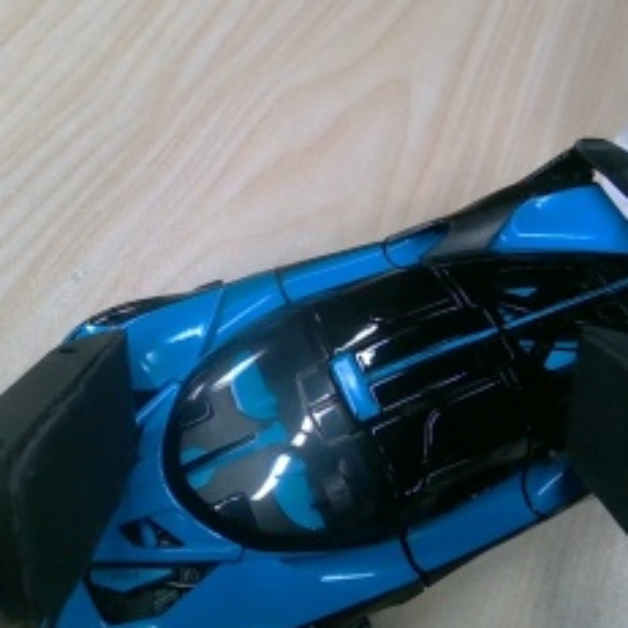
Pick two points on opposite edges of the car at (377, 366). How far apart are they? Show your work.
True span ≈ 5.8 cm
Opposite edges: (338, 254), (451, 572)
Span in the image = √((451 − 338)² + (572 − 254)²) = 337 px
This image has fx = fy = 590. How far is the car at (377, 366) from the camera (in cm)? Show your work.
Distance from the camera = focal length × true span / span in the image = 590 × 5.8 / 337 = 10.2 cm
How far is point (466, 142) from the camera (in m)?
0.174
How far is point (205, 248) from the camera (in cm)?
14.7
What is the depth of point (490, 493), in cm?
10.2
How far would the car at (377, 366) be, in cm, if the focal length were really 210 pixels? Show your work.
Distance from the camera = focal length × true span / span in the image = 210 × 5.8 / 337 = 3.6 cm
